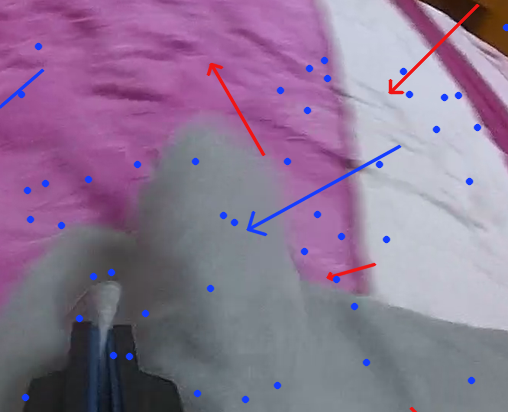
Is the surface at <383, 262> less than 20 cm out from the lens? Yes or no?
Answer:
No.
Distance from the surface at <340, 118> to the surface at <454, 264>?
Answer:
18.4 cm.
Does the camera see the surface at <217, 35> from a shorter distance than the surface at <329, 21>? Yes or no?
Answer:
Yes.
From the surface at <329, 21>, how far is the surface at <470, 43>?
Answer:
92.7 cm.
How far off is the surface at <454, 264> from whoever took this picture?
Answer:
34.7 cm.
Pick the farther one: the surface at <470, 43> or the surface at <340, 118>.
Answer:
The surface at <470, 43>.
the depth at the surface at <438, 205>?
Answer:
40.7 cm.
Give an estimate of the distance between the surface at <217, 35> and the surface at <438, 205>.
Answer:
27.8 cm.
